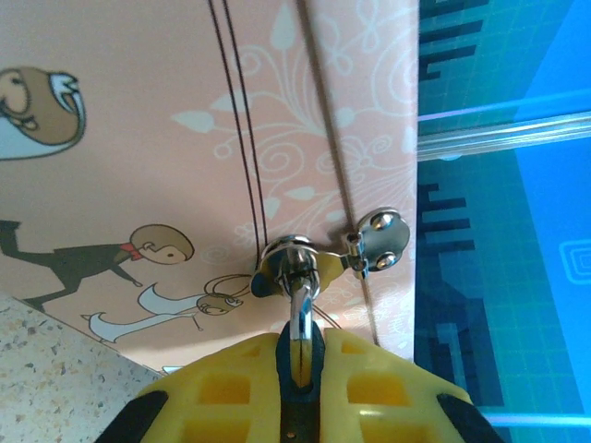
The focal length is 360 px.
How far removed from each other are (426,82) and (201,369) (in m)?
0.623

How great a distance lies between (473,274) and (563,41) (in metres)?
0.390

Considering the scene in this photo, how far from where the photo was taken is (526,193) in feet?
2.226

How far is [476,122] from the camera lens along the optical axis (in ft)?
2.273

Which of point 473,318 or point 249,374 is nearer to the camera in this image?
point 249,374

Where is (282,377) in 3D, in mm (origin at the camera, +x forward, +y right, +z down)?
(73, -3, 32)

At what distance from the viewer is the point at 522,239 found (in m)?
0.654

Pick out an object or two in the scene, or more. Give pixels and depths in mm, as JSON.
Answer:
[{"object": "padlock", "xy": [297, 308], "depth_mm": 75}, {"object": "riveted hasp", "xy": [379, 242], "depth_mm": 83}]

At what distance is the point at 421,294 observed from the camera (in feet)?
2.183

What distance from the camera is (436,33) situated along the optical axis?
496 millimetres

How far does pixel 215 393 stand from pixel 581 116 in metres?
0.852

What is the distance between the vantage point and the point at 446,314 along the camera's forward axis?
2.114ft

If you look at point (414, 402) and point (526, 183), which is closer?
point (414, 402)

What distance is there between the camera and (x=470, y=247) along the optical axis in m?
0.671

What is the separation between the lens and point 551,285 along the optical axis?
24.32 inches

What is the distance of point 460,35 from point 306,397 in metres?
0.573

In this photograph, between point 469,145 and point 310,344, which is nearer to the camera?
point 310,344

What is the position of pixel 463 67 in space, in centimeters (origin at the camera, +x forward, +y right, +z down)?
(55.8, 26.3, -24.0)
